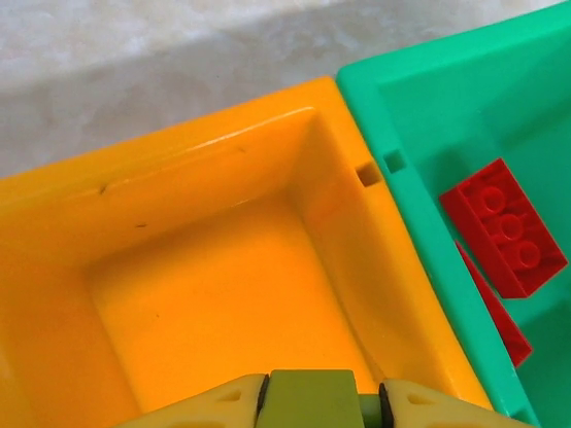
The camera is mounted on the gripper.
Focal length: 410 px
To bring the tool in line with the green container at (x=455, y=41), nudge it right.
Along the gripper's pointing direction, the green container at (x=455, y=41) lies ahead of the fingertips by 8.9 cm.
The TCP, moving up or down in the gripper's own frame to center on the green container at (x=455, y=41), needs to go 7.6 cm up.
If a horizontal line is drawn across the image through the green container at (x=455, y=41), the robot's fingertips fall below it.
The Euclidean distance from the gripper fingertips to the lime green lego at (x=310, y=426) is 2.5 cm.
